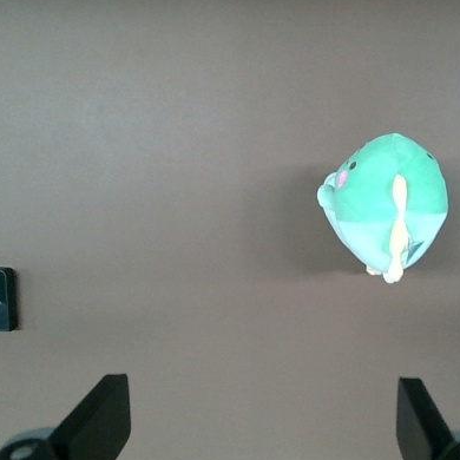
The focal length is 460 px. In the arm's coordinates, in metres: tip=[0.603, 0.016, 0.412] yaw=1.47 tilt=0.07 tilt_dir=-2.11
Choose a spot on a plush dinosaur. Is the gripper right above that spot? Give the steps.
Plush dinosaur: at (385, 205)
Spot straight below the gripper: (307, 241)
Offset right in the image ≈ 0.073 m
Offset up in the image ≈ 0.053 m
Image right, in the arm's axes = (cos(yaw), sin(yaw)) = (cos(1.47), sin(1.47)) = (0.101, 0.995)
Image up, in the arm's axes = (-sin(yaw), cos(yaw)) = (-0.995, 0.101)
Move = offset right × image right + offset up × image up = 0.073 × (0.101, 0.995) + 0.053 × (-0.995, 0.101) = (-0.045, 0.078) m
New position = tip + move = (0.603, 0.016) + (-0.045, 0.078) = (0.558, 0.094) m
Length of the move = √((-0.045)² + 0.078²) = 0.090 m
Lined up (within 0.02 m)? 0.090 ≥ 0.02, so no
